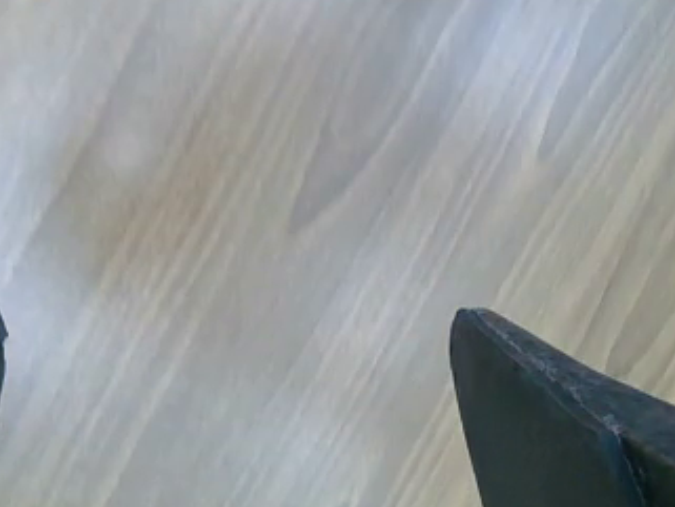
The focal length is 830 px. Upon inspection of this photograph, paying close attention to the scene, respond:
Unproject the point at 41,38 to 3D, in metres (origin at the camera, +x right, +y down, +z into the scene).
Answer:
(-0.100, -0.073, 0.269)

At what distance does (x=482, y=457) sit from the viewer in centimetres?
14.0

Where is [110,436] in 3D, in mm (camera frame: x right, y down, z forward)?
(-82, 66, 293)

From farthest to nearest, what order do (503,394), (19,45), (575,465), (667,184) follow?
(667,184)
(19,45)
(503,394)
(575,465)

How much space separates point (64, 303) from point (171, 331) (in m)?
0.039

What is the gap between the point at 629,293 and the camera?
1.063ft

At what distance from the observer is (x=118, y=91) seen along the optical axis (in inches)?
10.87

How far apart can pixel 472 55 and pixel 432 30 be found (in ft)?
0.056

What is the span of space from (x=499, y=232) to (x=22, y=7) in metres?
0.187

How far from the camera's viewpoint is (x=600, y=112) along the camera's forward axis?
31.1cm

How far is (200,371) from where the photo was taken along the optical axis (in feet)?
0.972

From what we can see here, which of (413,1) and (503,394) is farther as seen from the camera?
(413,1)

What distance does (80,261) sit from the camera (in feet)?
0.926

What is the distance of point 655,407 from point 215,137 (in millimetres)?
208

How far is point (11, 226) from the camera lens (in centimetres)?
27.6

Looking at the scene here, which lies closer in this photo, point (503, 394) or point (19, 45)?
point (503, 394)

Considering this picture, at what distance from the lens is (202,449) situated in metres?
0.301

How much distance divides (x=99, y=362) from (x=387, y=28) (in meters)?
0.157

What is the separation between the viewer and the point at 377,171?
0.298 m

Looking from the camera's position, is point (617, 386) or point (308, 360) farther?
point (308, 360)

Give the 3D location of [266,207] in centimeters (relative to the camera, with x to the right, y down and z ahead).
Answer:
(-2.6, -1.6, 29.2)

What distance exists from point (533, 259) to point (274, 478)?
0.414 feet

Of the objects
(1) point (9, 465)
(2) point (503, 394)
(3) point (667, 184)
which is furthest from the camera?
(3) point (667, 184)
